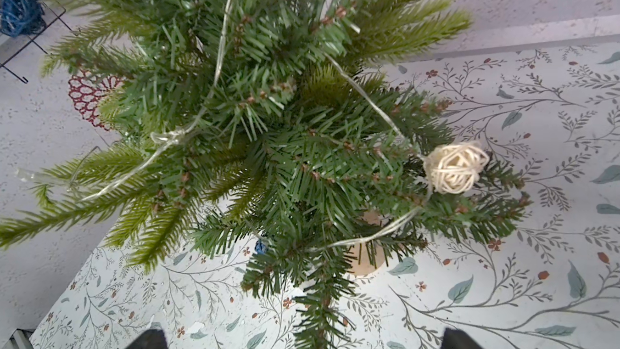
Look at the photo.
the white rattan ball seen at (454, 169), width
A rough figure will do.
3 cm.
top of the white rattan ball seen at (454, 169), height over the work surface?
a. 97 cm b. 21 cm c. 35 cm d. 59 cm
b
